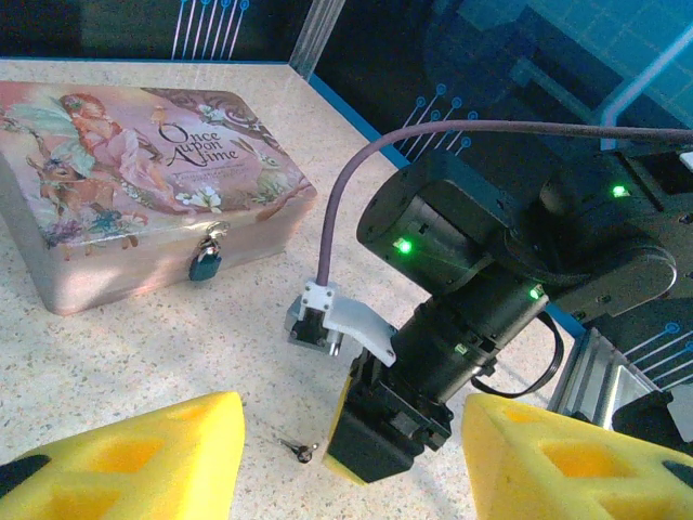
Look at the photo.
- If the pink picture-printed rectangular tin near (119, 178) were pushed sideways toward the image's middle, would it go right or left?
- Right
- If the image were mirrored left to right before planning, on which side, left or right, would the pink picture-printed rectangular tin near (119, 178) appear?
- Right
